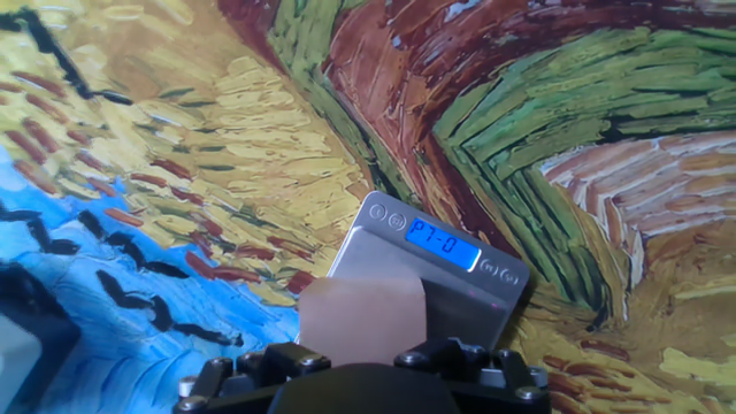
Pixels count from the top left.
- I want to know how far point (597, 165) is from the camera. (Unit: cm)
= 30.5
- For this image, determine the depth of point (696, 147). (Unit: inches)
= 11.9
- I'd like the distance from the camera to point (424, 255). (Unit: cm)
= 29.9
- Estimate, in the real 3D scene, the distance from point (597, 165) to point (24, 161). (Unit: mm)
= 349
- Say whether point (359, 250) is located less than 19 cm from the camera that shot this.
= No.
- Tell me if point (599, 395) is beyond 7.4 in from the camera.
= Yes.
